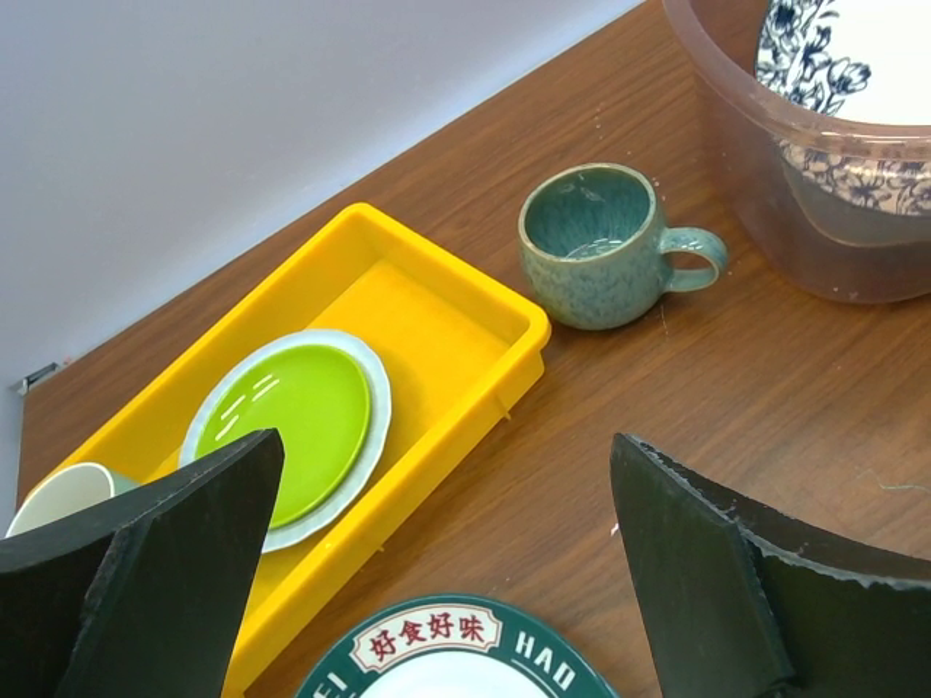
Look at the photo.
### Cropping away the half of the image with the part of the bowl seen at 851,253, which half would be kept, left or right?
left

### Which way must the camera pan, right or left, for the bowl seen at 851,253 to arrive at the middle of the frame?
right

